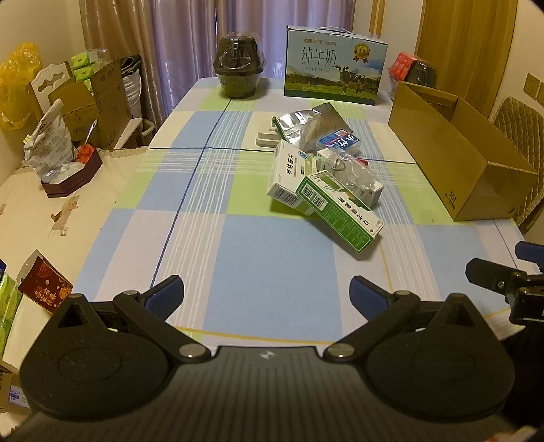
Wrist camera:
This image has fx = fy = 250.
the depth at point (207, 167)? 17.2 in
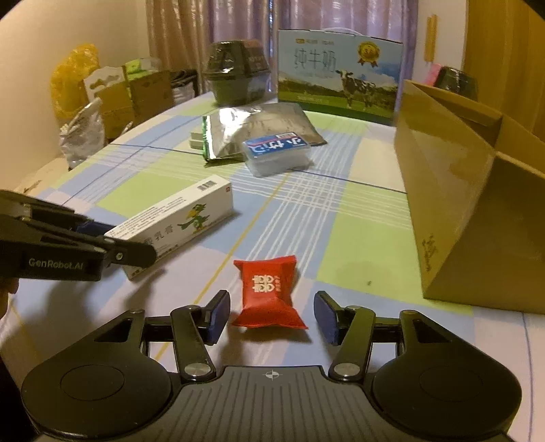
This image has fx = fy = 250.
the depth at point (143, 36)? 52.6 in
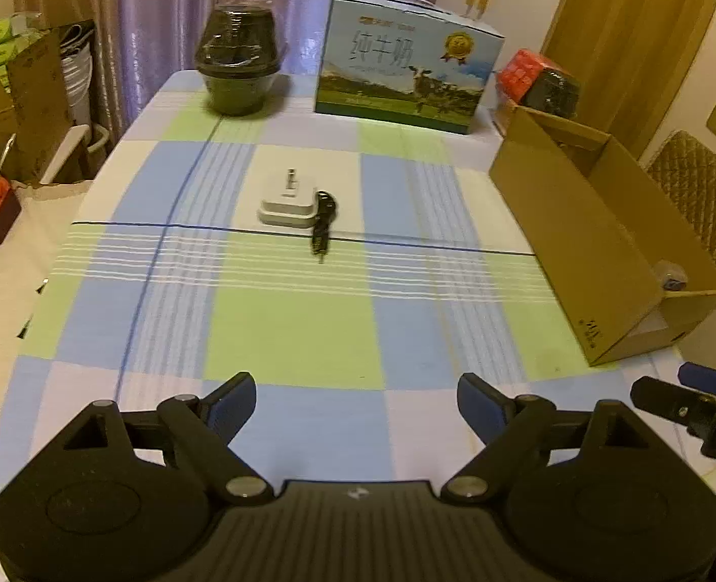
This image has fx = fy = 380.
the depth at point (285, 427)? 10.6 in
